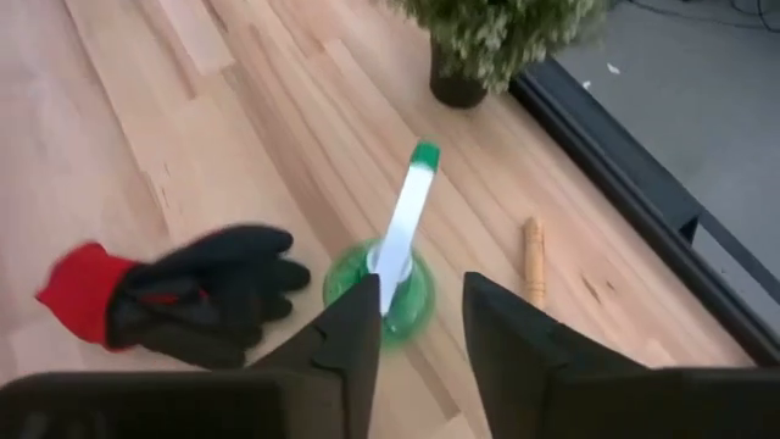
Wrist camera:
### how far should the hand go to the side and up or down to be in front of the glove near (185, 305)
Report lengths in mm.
158 millimeters to the left, 102 millimeters down

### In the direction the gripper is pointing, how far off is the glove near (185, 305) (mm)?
around 152 millimeters

